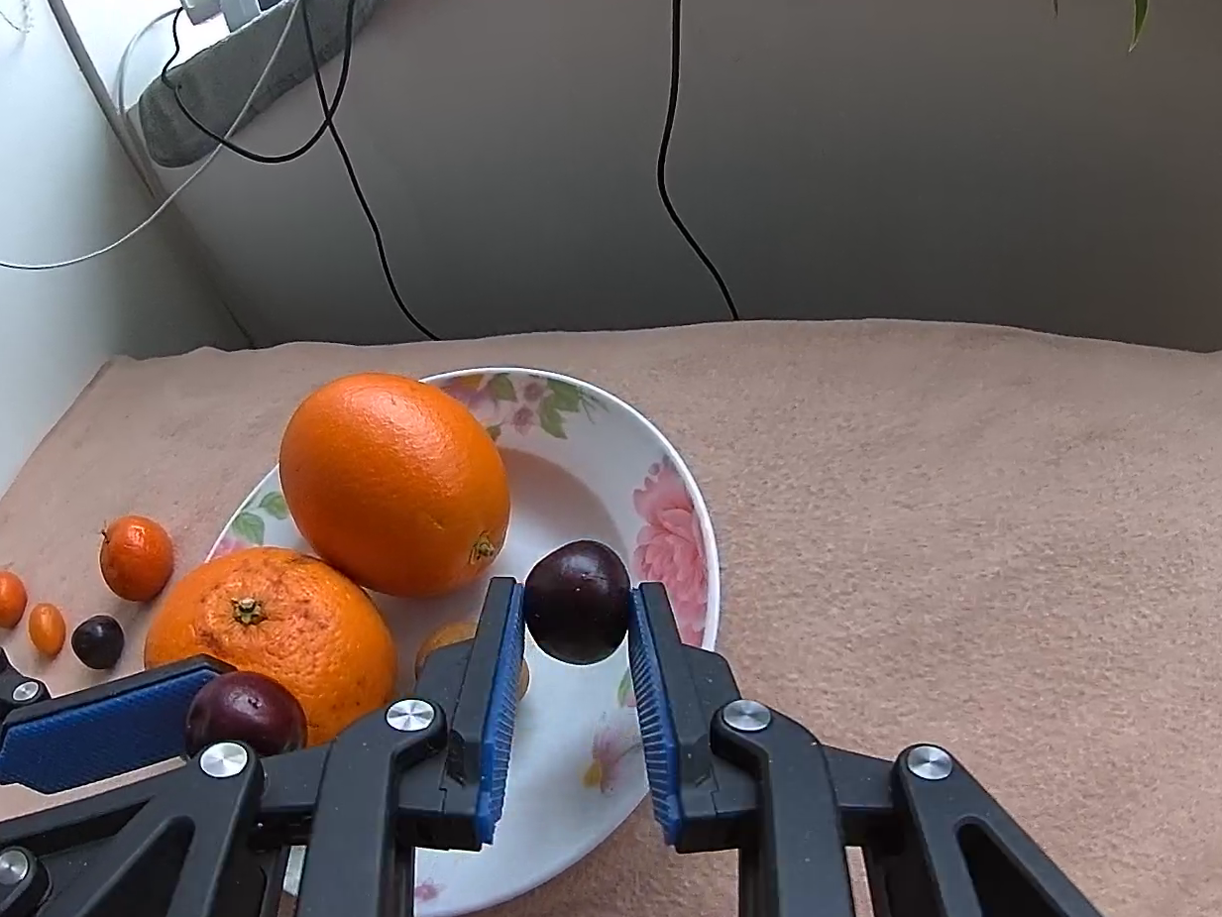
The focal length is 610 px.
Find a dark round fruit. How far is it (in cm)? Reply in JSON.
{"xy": [578, 590], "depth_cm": 11.3}
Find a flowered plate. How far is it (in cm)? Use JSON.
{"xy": [590, 469], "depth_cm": 18.8}
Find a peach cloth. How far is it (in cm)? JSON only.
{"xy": [1073, 563], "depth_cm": 13.7}
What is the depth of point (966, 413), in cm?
18.4
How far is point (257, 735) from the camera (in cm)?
8.1
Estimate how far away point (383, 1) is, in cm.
28.3
